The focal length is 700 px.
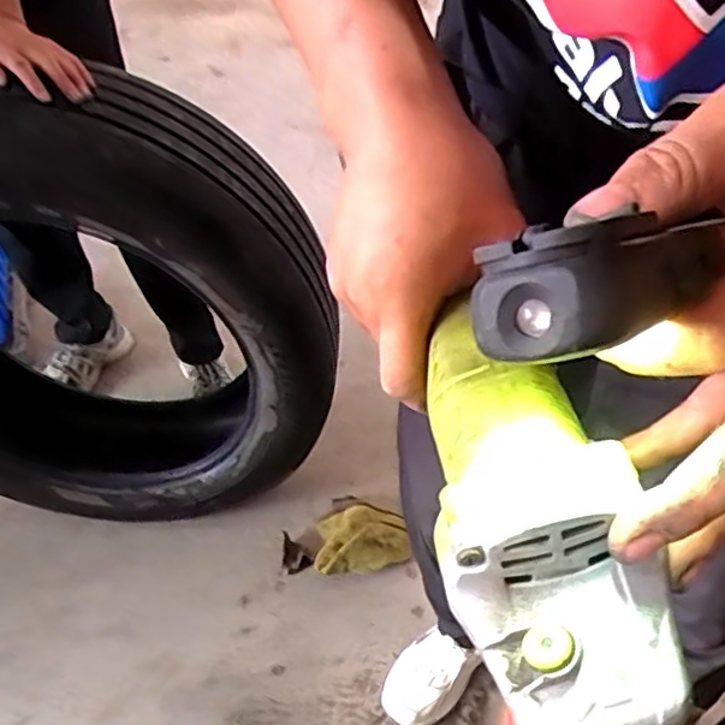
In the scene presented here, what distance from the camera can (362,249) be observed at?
30.9 cm

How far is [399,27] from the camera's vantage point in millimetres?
318

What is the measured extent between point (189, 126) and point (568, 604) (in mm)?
871

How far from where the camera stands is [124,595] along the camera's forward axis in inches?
46.68

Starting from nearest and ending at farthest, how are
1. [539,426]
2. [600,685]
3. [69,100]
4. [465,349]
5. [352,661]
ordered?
[600,685] → [539,426] → [465,349] → [69,100] → [352,661]

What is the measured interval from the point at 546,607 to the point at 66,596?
3.882 feet

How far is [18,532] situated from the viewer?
1317mm

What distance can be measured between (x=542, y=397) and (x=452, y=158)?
0.109 meters

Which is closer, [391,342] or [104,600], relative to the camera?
[391,342]

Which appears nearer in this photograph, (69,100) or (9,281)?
(69,100)

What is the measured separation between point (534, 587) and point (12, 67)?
0.900 meters

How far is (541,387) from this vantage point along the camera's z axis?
256mm

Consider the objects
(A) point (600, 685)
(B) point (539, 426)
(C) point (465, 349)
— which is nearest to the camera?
(A) point (600, 685)

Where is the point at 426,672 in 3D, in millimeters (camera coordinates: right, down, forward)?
(97, 470, 984)

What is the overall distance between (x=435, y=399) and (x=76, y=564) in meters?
1.179

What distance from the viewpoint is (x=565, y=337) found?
155mm

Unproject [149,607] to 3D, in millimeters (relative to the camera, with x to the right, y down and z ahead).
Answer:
(-363, 424, 1163)

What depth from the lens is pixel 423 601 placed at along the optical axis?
113.8cm

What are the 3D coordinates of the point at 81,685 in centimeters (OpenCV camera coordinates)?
(-43.6, 50.4, 103.8)

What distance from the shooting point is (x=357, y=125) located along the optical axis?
0.328 m

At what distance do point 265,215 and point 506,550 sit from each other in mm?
814

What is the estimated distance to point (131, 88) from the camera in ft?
3.047
